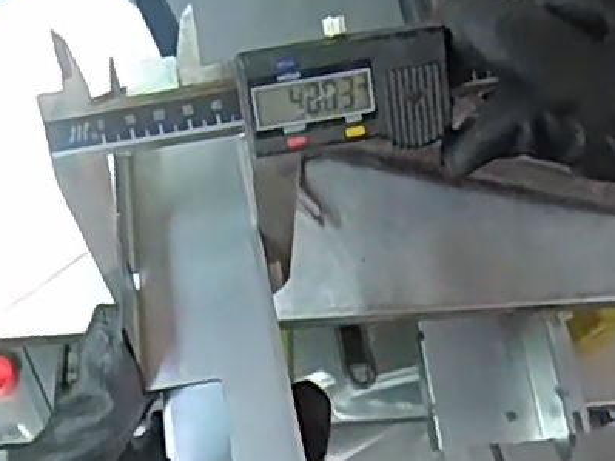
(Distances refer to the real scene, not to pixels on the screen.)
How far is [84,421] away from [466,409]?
65.0 centimetres

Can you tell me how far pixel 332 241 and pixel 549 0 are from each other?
32.8 centimetres

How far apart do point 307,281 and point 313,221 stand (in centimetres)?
4.3

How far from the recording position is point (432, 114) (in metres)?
0.304

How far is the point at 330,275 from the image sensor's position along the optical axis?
0.592 m

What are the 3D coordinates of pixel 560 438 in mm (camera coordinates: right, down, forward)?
(230, 190, 837)

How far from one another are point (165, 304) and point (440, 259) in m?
0.335

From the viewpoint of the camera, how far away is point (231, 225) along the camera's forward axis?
1.032ft

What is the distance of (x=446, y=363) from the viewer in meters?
0.870

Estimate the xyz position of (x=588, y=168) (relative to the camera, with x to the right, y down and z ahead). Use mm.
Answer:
(97, -22, 316)

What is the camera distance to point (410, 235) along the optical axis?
1.996 feet

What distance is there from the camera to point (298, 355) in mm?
923

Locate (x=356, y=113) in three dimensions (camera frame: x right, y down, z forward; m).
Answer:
(0.016, -0.040, 0.301)

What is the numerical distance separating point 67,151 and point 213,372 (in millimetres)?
92

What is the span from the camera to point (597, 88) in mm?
280

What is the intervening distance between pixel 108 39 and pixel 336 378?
0.436 m

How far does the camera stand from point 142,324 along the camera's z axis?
0.960 feet

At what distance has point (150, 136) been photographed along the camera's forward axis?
0.989 feet
